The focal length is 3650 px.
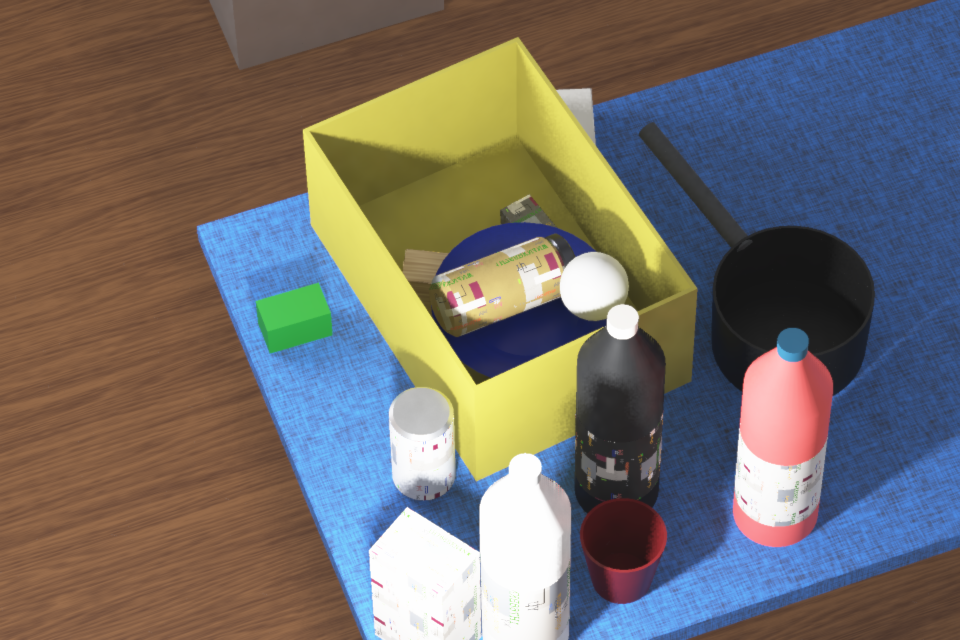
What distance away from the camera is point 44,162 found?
17.084 ft

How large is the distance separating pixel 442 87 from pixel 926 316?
575 mm

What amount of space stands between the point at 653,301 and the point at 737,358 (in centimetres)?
11.3

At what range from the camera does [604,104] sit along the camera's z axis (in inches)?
160.94

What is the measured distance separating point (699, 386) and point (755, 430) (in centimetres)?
27.5

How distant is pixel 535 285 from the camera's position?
149.59 inches

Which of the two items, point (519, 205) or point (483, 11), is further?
point (483, 11)

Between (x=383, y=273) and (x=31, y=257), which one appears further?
(x=31, y=257)

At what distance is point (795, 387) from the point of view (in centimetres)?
354.6

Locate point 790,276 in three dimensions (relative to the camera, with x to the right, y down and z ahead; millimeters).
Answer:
(335, -47, 3938)

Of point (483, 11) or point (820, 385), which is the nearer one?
point (820, 385)

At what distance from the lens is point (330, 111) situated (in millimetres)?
5254

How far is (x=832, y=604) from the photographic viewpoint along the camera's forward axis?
4.78 m

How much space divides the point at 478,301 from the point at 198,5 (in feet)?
5.60

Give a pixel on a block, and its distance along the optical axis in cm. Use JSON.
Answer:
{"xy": [294, 318], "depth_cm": 387.4}

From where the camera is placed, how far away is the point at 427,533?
3575 mm

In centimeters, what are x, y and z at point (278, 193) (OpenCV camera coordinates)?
(-28.6, -17.9, 517.1)

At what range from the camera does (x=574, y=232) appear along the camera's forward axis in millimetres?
3983
